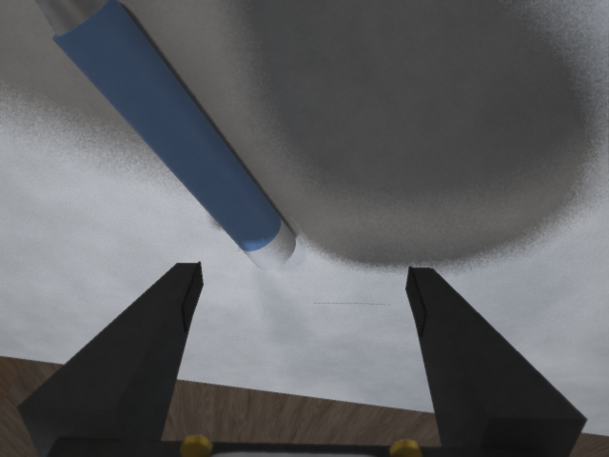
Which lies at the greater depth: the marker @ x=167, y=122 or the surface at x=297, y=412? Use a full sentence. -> Comparing the surface at x=297, y=412 and the marker @ x=167, y=122, the more distant object is the surface at x=297, y=412.
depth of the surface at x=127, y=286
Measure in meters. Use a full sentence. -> From the viewpoint of this photo, the surface at x=127, y=286 is 0.221 meters away.
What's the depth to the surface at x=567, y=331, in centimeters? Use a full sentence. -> Seen from the camera, the surface at x=567, y=331 lies at a depth of 22.3 centimeters.
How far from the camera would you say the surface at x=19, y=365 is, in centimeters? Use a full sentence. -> Measured from the camera, the surface at x=19, y=365 is 125.8 centimeters away.
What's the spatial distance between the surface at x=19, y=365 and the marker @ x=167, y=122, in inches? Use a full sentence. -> The surface at x=19, y=365 and the marker @ x=167, y=122 sit about 56.1 inches from each other.
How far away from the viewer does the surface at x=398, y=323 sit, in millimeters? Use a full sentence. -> From the lens, the surface at x=398, y=323 is about 228 millimeters away.
